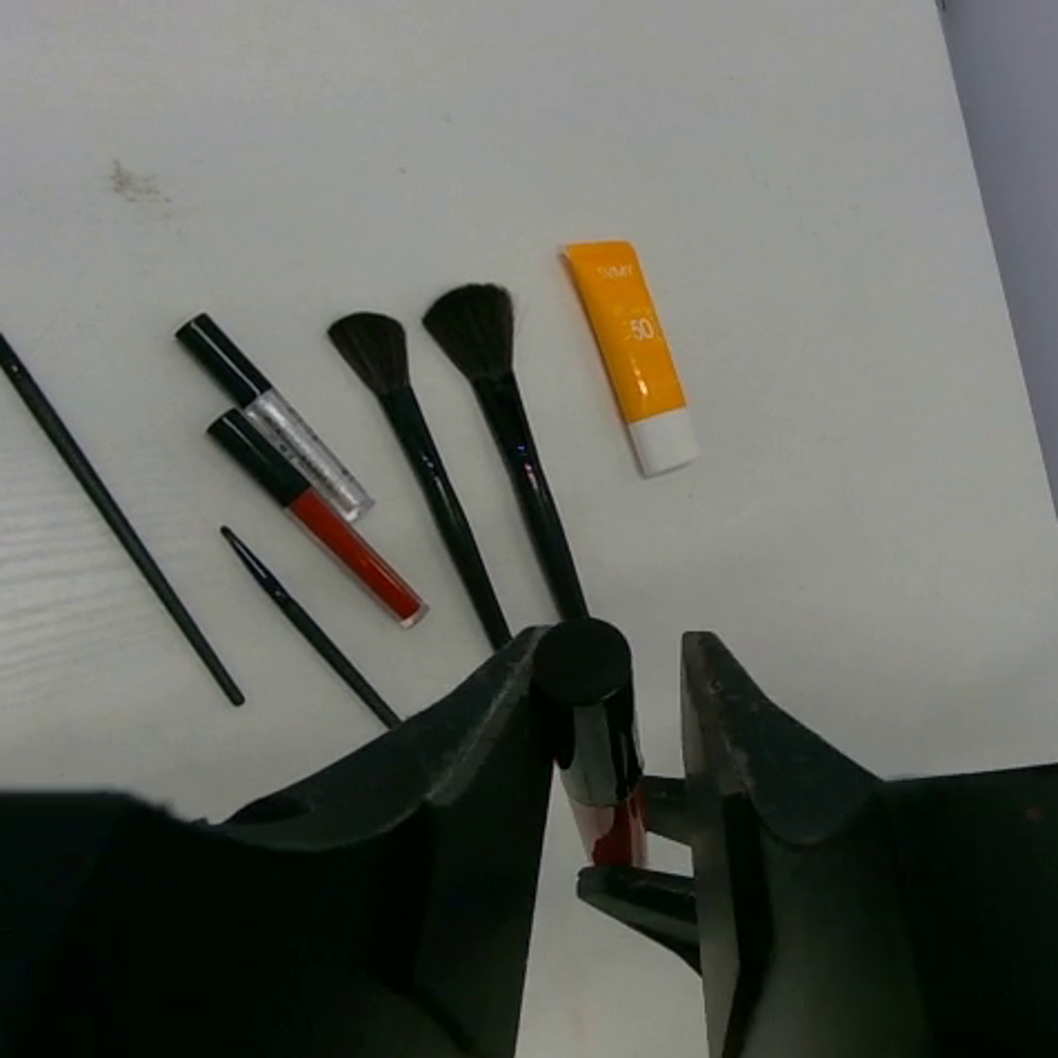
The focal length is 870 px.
Seen from the camera, in which direction would pushing the black cap located at 221,356 sideways first bring it nearer to the orange-white tube: left or right?
A) left B) right
Answer: B
If you cut out the black cap located at 221,356 and the orange-white tube and pasted them in a row keeping their left-to-right order, which would be leftmost, the orange-white tube or the black cap located at 221,356?
A) the orange-white tube B) the black cap
Answer: B
